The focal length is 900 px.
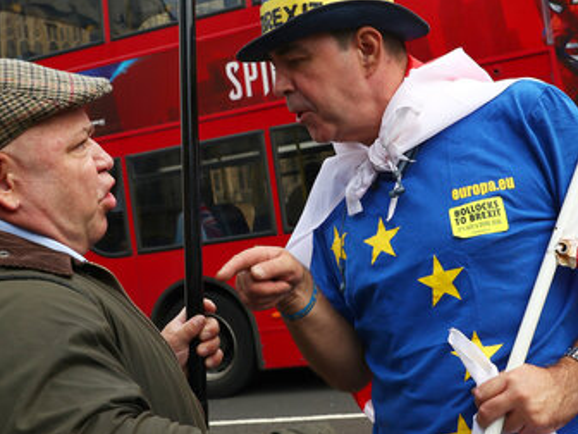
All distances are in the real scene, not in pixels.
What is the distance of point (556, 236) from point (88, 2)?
7.88 meters

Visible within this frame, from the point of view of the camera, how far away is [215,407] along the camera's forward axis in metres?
8.26

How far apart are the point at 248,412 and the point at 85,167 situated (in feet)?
20.8

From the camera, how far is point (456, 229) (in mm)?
1765

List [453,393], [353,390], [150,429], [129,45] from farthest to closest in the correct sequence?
[129,45] → [353,390] → [453,393] → [150,429]

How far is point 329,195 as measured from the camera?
207cm

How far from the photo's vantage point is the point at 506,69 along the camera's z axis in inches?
274

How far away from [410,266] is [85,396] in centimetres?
84

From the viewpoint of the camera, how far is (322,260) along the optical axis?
209 cm

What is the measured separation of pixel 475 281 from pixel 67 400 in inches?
35.3

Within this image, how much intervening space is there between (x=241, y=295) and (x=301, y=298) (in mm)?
151

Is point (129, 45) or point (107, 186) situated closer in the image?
point (107, 186)

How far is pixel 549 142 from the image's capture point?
69.8 inches

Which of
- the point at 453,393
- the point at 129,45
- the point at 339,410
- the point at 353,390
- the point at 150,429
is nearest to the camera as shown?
the point at 150,429

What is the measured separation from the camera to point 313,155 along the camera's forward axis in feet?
25.8

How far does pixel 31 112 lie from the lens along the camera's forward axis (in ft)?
4.61

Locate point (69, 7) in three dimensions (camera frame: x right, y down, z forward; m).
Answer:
(-2.14, -2.05, 9.00)

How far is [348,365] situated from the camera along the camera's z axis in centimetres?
206

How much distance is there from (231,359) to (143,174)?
195cm

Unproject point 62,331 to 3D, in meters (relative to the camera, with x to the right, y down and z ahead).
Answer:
(-0.29, 0.15, 1.17)

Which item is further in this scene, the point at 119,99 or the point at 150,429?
the point at 119,99

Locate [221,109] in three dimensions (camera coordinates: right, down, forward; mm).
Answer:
(-616, -982, 8271)

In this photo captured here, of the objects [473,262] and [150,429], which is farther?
[473,262]
